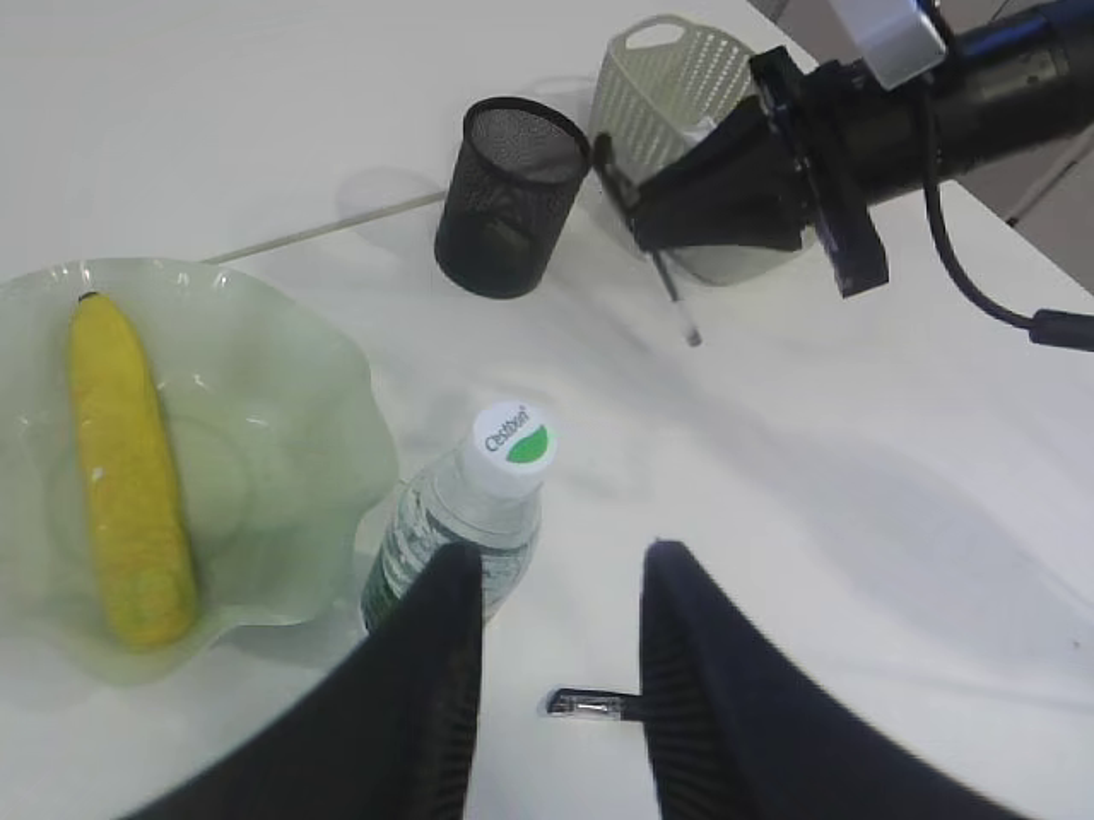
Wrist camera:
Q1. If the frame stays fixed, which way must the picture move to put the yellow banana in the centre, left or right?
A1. right

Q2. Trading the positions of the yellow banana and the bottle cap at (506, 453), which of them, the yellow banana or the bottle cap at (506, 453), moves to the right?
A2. the yellow banana

